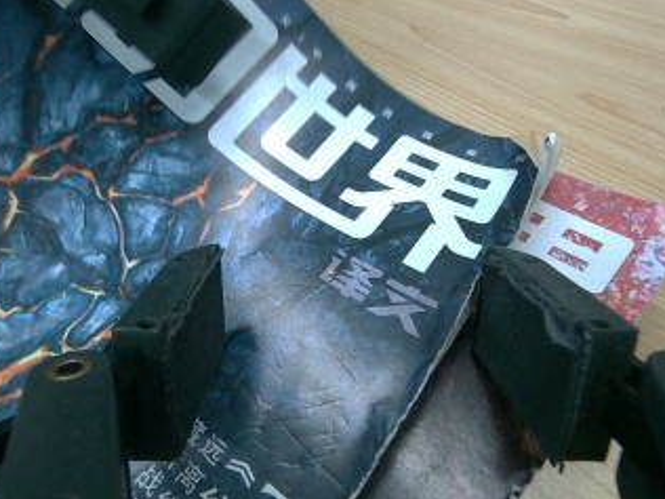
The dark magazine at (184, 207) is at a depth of 0.109 m.
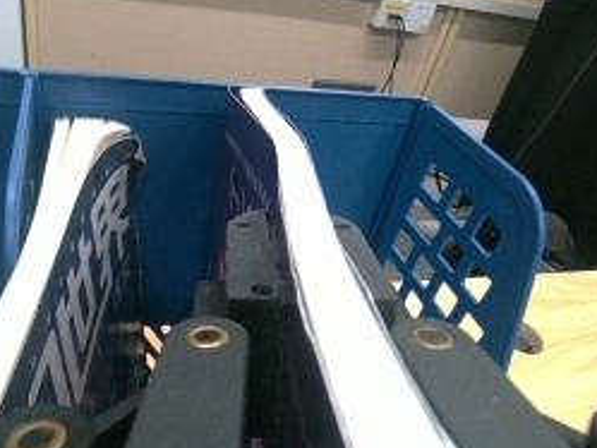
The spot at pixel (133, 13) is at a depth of 1.260 m.
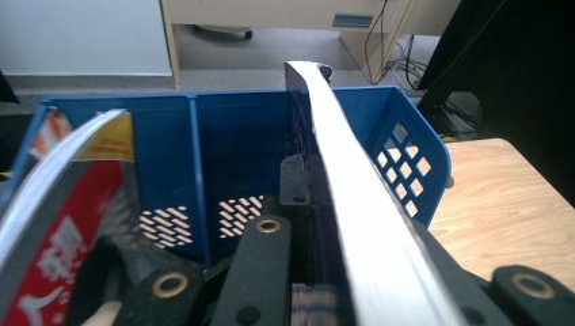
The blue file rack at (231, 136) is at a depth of 0.233 m.
